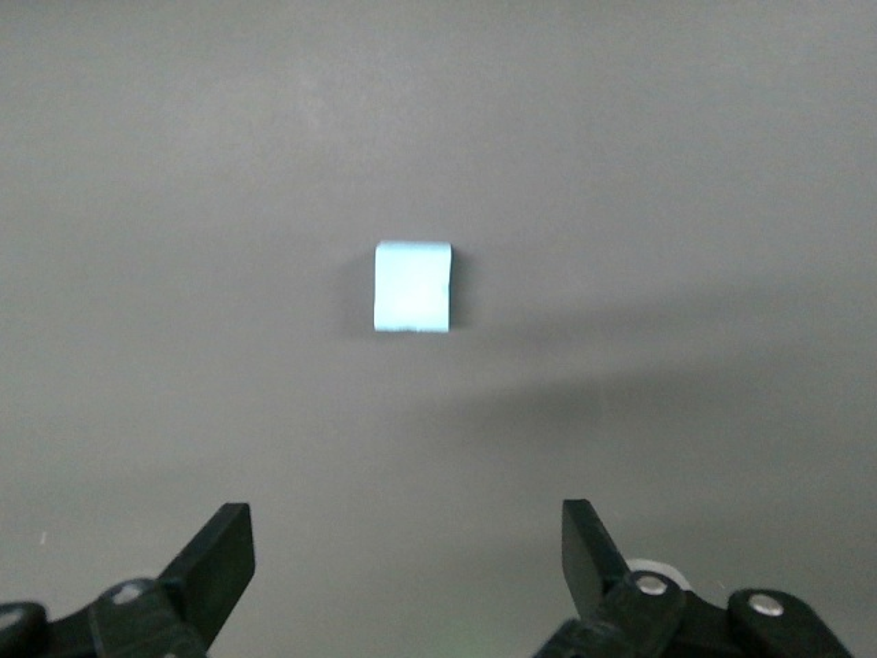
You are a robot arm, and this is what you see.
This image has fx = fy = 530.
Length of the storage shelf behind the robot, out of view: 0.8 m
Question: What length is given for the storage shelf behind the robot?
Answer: The storage shelf's length is given as 0.8 m.

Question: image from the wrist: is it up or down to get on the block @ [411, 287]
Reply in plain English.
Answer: The gripper should go up.

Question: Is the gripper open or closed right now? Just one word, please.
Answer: Open

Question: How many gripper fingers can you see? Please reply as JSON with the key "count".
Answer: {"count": 2}

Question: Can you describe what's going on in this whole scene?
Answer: A small, pale blue block-like object sits on a plain grey surface. Two black gripper fingers reach in from the bottom corners of the view, with nothing held between them. Soft shadows fall across the surface, mostly to the right.

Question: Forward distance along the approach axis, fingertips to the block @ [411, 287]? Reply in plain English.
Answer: 10.1 in along the approach axis.

